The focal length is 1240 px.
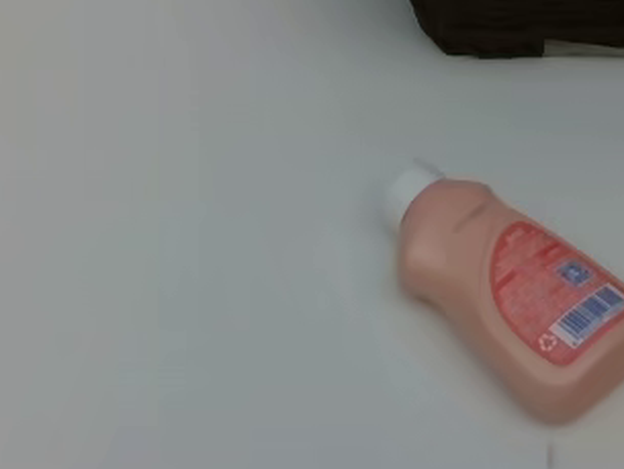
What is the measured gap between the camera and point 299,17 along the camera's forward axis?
0.553 meters

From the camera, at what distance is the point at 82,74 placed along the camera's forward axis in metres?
0.535

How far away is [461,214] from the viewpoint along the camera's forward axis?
44.1 centimetres

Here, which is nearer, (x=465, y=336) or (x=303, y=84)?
(x=465, y=336)

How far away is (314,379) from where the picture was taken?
0.433 metres

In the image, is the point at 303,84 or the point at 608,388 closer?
the point at 608,388

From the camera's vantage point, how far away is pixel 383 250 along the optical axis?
0.469m

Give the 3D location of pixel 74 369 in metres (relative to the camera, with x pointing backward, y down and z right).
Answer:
(-0.441, 0.048, -0.083)

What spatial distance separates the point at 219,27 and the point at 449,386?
0.207 metres

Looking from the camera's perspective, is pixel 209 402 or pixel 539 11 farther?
pixel 539 11

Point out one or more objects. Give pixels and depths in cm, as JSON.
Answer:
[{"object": "pink bottle", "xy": [524, 291], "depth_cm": 41.4}]

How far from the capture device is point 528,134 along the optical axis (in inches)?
19.84

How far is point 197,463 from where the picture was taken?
41.5 centimetres

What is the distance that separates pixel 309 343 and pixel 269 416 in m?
0.033

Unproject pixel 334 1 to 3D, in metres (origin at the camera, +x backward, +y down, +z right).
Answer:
(-0.559, -0.103, 0.010)

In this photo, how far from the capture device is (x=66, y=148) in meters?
0.509

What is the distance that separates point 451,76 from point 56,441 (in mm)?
224

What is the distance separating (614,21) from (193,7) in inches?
7.22
